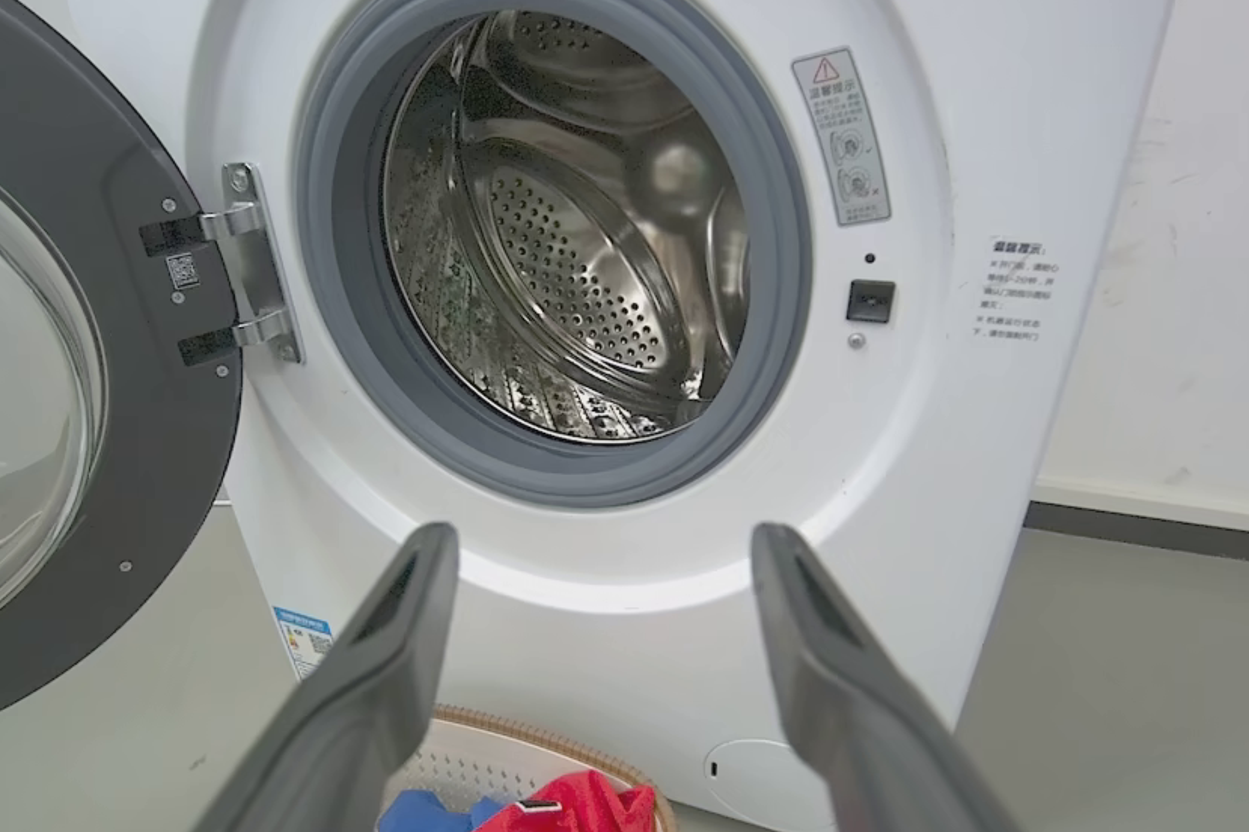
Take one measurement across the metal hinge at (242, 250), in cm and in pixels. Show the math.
True size ≈ 11.5 cm
Edges: (223, 174), (265, 342)
Size in the image = √((265 - 223)² + (342 - 174)²) = 173 px
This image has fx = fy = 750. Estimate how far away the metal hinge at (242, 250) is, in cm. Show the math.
Distance from the camera = focal length × true size / size in the image = 750 × 11.5 / 173 = 49.9 cm
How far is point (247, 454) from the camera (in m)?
0.621
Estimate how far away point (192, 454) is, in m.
0.520
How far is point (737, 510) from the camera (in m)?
0.491
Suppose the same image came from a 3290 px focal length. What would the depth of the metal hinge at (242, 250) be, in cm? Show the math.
Distance from the camera = focal length × true size / size in the image = 3290 × 11.5 / 173 = 218.7 cm
